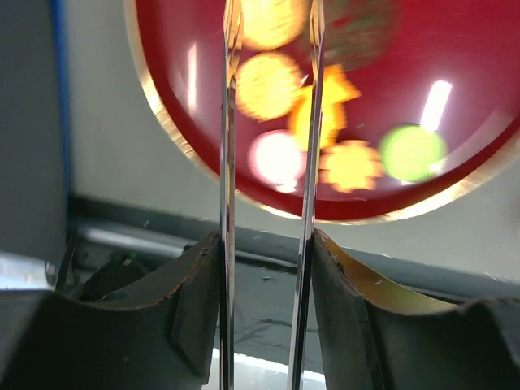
is the claw on the left of the red plate at pixel 396,48? Write 1 for yes and 0 for no.
1
If the robot picked up the green round and carried it over to the red plate at pixel 396,48, would it move up or down in the image?
up
To sit in the horizontal centre of the image, should the orange flower cookie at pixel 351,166 move right or left?
left
Determine whether the gripper lies to the right or left of the green round in image coordinates.
left
